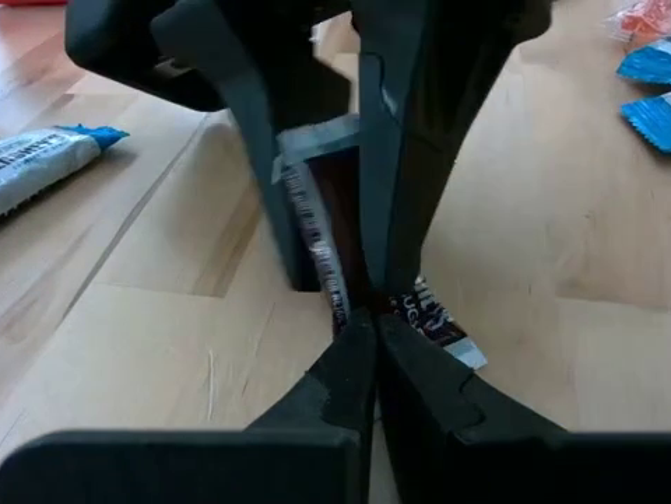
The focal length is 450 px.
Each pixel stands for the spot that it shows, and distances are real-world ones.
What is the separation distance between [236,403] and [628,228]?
0.11m

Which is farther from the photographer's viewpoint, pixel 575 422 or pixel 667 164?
pixel 667 164

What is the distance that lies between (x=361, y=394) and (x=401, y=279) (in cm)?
3.9

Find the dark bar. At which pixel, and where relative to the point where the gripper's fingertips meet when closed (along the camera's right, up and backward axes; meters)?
(330, 266), offset (-0.011, 0.017, 0.000)

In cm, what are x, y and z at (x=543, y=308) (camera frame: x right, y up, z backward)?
(4.9, -1.3, -10.7)

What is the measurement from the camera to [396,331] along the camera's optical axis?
9.5 cm

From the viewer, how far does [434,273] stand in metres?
0.12

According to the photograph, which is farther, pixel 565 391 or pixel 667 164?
pixel 667 164

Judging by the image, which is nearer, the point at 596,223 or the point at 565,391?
the point at 565,391

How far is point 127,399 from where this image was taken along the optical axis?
103 mm

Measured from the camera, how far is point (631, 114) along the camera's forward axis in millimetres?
150

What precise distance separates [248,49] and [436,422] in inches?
3.65

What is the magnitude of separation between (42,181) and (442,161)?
0.453 feet

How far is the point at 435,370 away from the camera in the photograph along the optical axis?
0.248 feet

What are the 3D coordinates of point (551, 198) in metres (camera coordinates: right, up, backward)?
(0.062, 0.016, -0.130)

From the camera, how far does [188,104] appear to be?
175 millimetres

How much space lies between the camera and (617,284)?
0.11 metres

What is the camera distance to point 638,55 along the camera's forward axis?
171mm
